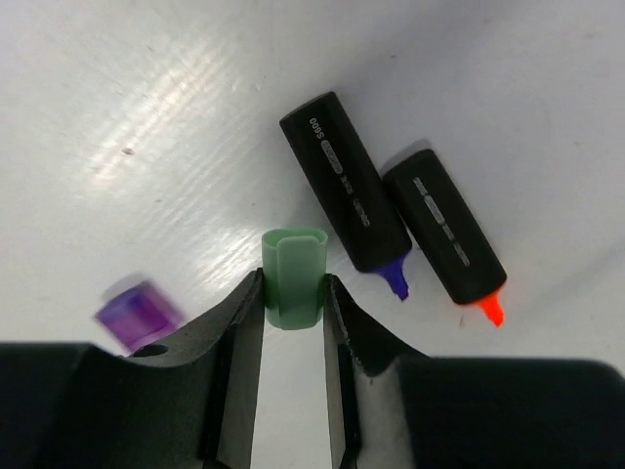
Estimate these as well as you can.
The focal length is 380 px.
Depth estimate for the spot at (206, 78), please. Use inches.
5.6
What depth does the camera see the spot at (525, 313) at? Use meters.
0.201
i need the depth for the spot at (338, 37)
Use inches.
5.5
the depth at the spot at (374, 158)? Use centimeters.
16.0
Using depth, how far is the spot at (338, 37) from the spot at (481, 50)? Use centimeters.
5.5
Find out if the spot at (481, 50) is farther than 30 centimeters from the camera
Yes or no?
No
